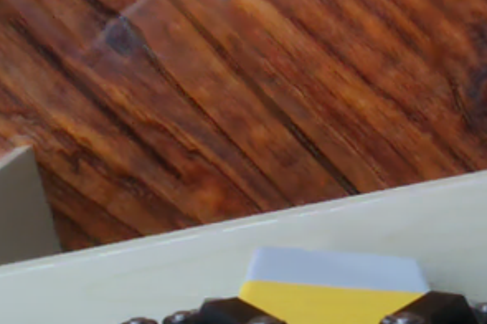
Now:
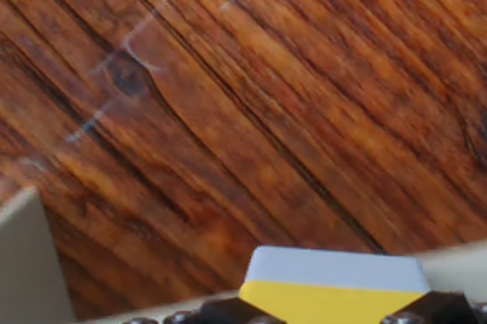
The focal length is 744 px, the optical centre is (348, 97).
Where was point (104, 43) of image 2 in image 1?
[94, 1]
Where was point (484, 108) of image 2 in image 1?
[473, 69]
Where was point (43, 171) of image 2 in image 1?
[37, 128]
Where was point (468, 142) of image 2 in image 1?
[458, 102]
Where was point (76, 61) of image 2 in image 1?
[68, 20]
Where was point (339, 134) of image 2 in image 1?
[329, 95]
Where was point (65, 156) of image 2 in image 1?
[58, 113]
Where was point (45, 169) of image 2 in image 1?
[39, 127]
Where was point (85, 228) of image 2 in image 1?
[78, 185]
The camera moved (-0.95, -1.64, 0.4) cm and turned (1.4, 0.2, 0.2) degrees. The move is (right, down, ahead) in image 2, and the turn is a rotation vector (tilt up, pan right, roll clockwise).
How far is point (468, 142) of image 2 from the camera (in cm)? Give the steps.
In image 1: (458, 102)
Lens distortion: small
Without the rotation = (458, 102) rotated by (-1.4, -0.2, -0.2) degrees = (455, 120)
Disparity in y = 120 - 142 = -22 px
Pixels from centre = 120 - 97 = 23 px
Depth = (focal length * move down - pixels from centre * move ahead) / disparity = (744 * (-1.64) - 23 * 0.4) / (-22) = (-1220.16 - 9.2) / (-22) = -1229.36 / (-22) = 55.9 cm
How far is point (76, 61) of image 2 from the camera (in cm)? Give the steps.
In image 1: (68, 20)
Lens distortion: small
Without the rotation = (68, 20) rotated by (-1.4, -0.2, -0.2) degrees = (65, 39)
Disparity in y = 39 - 61 = -22 px
Pixels from centre = 39 - 97 = -58 px
Depth = (focal length * move down - pixels from centre * move ahead) / disparity = (744 * (-1.64) - (-58) * 0.4) / (-22) = (-1220.16 - (-23.2)) / (-22) = -1196.96 / (-22) = 54.4 cm
